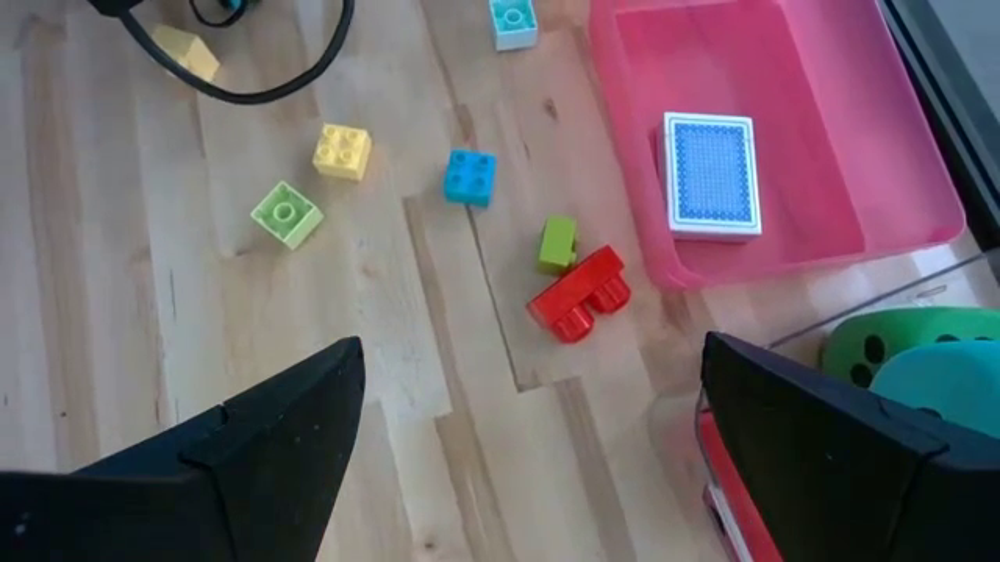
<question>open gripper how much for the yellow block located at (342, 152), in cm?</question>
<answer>3.6 centimeters</answer>
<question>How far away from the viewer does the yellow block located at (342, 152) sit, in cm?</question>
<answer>35.3 centimeters</answer>
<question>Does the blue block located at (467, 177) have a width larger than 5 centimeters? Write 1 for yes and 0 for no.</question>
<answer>0</answer>
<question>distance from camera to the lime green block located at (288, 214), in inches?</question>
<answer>13.6 inches</answer>
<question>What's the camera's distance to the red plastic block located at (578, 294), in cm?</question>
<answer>32.2 centimeters</answer>
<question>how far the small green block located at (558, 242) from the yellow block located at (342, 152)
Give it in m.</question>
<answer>0.162 meters</answer>
